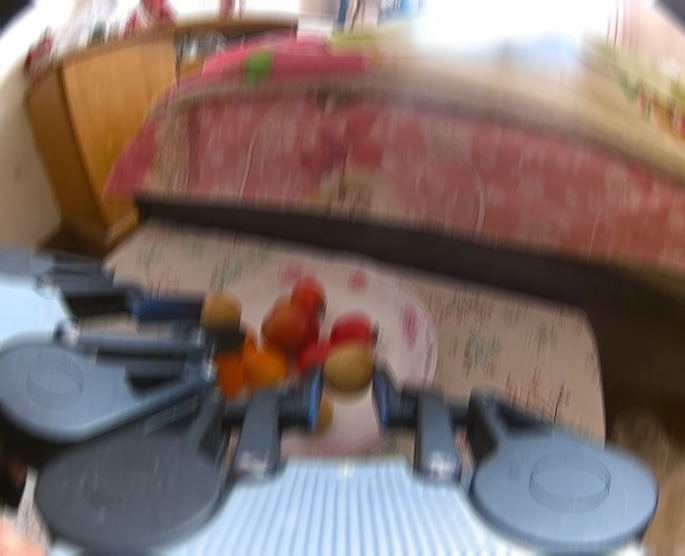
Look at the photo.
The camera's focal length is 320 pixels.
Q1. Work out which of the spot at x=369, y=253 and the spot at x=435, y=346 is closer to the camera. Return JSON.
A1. {"answer": "spot at x=435, y=346"}

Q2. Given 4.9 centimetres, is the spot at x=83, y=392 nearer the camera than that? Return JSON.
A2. {"answer": false}

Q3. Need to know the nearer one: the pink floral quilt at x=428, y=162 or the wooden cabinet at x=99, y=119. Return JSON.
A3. {"answer": "pink floral quilt"}

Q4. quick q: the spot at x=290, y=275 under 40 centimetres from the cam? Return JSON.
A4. {"answer": true}

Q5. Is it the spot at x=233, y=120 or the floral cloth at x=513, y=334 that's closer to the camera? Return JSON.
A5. {"answer": "floral cloth at x=513, y=334"}

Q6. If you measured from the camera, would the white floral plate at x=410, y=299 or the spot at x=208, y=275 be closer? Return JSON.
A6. {"answer": "white floral plate at x=410, y=299"}

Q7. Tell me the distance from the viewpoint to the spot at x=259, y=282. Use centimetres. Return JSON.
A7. {"answer_cm": 27.5}

